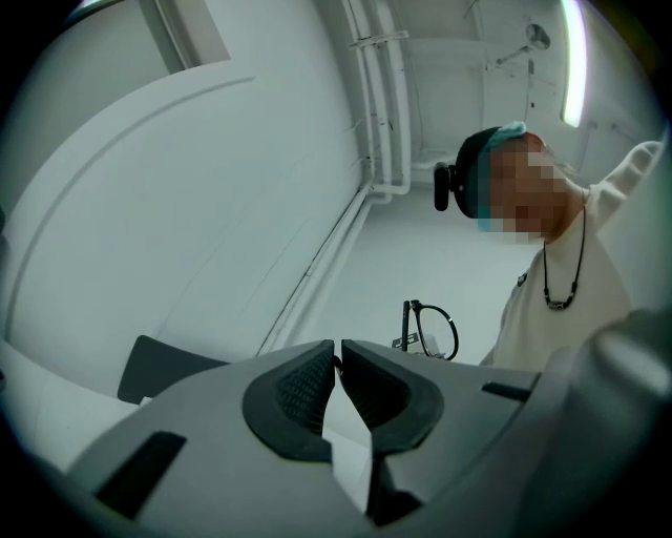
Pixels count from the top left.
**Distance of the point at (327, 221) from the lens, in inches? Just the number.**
43.7

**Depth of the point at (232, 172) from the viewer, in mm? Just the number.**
475

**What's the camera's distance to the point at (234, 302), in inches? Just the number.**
23.2

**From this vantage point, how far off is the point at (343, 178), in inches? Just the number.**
47.3

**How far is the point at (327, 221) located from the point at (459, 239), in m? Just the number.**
1.153

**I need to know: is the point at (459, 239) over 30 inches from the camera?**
Yes.

